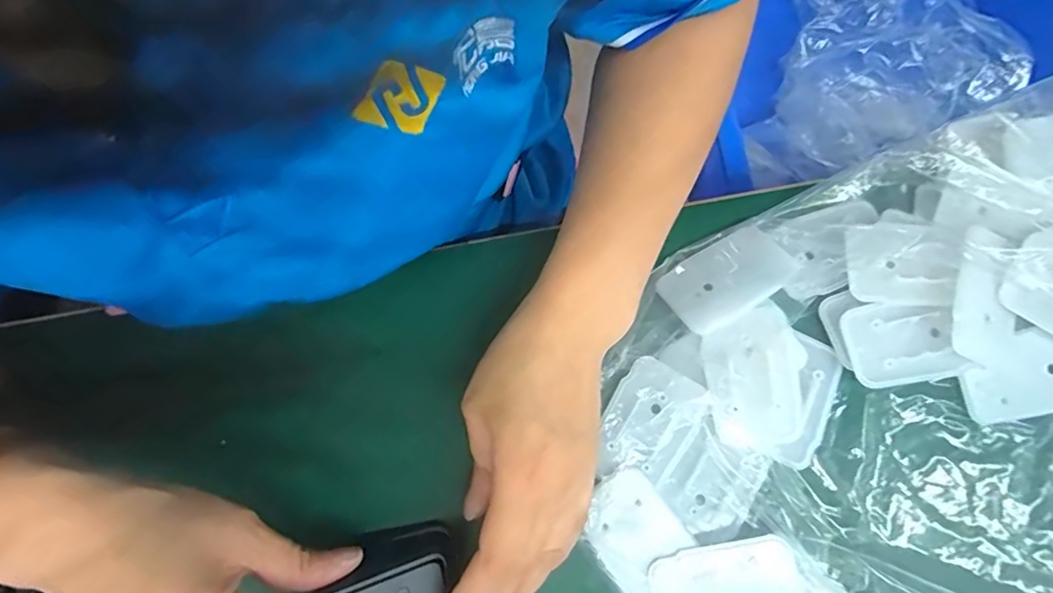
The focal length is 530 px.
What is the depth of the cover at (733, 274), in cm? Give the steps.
Opposite edges: (675, 313), (777, 243)
True span ≈ 6.8 cm
Span in the image = √((777 - 675)² + (313 - 243)²) = 124 px
Depth = focal length × true span / span in the image = 530 × 6.8 / 124 = 29.1 cm
